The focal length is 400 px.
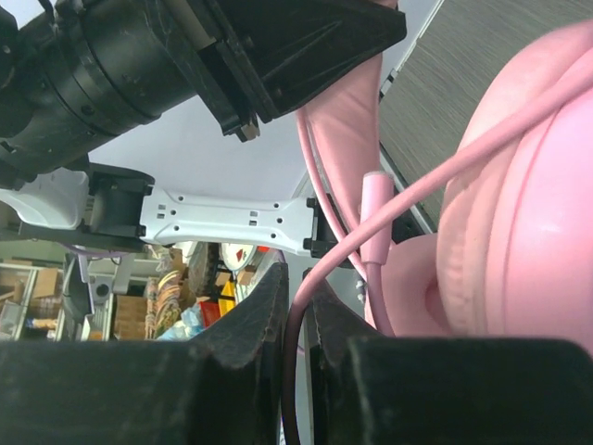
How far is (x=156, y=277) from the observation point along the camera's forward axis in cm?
380.1

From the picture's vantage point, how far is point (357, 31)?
19.3 cm

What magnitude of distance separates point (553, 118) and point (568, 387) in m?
0.070

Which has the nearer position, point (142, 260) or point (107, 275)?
point (107, 275)

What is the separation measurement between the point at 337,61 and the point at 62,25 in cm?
12.5

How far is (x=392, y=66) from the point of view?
648mm

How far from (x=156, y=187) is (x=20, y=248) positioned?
4.066m

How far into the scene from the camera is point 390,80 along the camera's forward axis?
65.4 centimetres

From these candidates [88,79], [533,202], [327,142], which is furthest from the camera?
[327,142]

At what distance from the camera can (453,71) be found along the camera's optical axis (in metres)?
0.507

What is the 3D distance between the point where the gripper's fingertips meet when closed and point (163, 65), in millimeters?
109

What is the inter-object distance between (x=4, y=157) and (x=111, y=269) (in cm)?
63.3

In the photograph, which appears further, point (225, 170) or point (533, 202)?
point (225, 170)

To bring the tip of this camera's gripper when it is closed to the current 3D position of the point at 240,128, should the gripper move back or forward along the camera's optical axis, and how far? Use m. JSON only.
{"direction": "forward", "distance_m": 0.040}

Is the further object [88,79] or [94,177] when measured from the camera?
[94,177]

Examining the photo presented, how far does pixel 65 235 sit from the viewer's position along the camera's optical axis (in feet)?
1.403

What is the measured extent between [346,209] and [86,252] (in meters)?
0.499

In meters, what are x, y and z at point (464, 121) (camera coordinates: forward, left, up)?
(0.476, -0.202, 0.120)

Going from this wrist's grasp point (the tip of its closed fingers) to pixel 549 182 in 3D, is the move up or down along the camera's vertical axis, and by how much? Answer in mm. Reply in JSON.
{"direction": "up", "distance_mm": 28}

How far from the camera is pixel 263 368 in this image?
72 mm

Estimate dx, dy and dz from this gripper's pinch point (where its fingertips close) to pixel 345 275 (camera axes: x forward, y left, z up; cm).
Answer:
(49.3, -7.9, -6.6)

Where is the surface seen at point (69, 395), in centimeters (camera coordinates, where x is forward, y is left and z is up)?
(3.2, 1.8, -1.4)

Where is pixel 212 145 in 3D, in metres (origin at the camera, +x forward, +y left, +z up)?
(0.715, 0.148, 0.137)

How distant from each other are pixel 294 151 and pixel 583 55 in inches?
27.42

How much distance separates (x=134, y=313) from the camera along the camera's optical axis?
383.5 cm

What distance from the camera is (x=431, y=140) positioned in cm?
52.2

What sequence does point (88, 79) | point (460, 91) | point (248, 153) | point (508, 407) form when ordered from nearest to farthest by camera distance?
point (508, 407) → point (88, 79) → point (460, 91) → point (248, 153)
